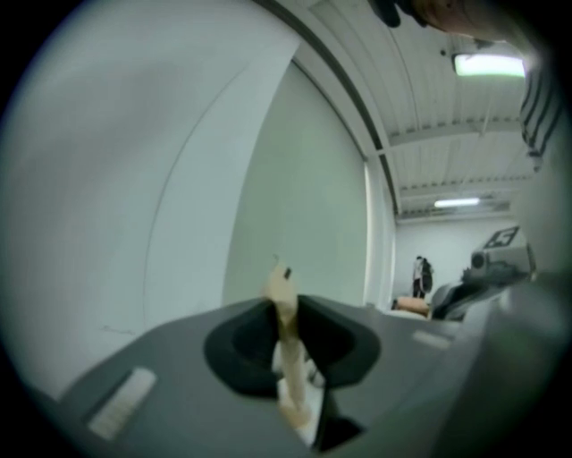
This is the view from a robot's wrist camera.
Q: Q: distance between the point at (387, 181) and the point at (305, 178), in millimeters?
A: 2719
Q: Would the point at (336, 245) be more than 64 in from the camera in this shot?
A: No
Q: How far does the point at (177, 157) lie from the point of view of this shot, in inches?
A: 4.9
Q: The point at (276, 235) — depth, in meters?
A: 0.434
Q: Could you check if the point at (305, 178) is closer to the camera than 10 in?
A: No
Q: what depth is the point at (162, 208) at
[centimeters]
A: 11.5
